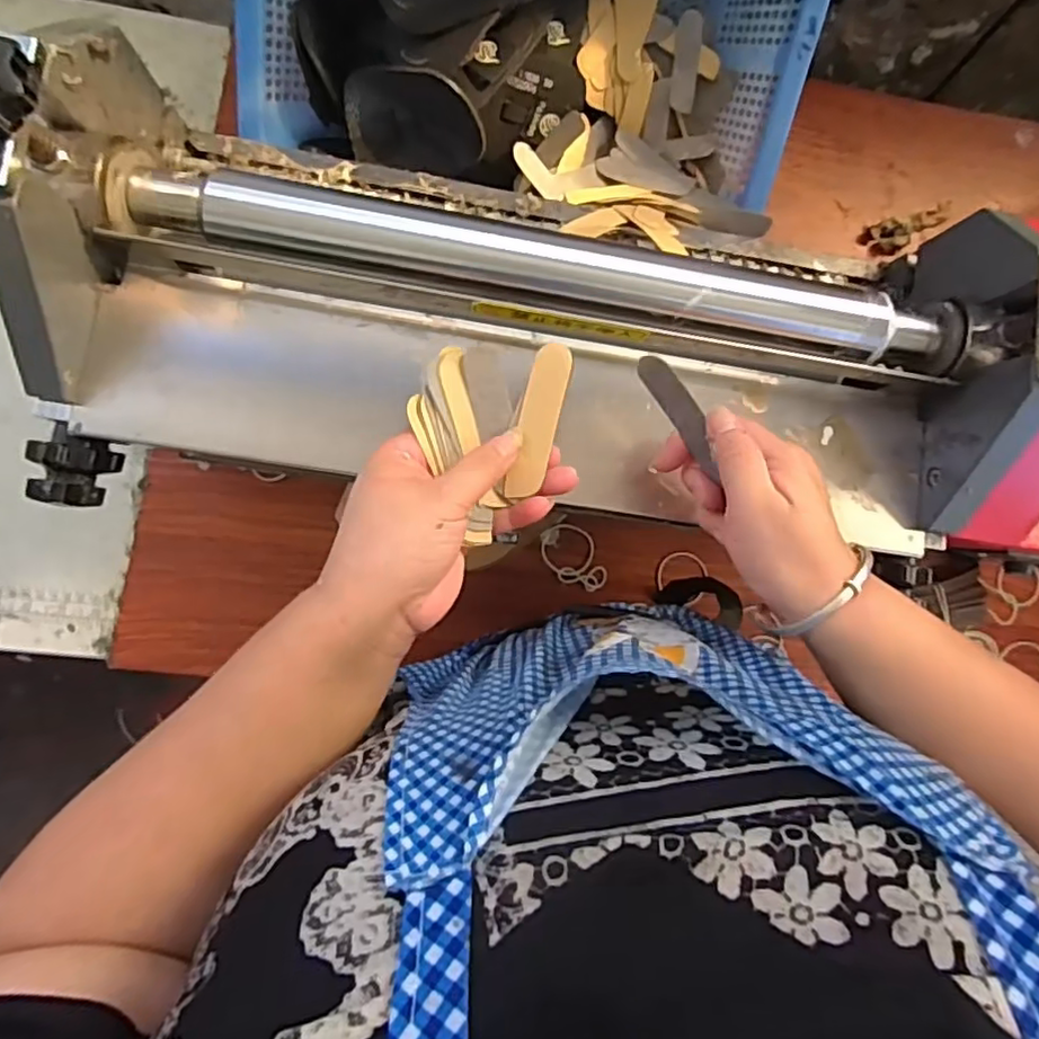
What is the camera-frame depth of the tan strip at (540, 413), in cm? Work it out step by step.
Edges: (556, 343), (516, 503)
Real size across the line of sight ≈ 8.5 cm
Size in pixels = √((556 − 516)² + (503 − 343)²) = 165 px
Focal length ≈ 690 px
Depth = focal length × real size ÷ size in pixels = 690 × 8.5 ÷ 165 = 35.5 cm
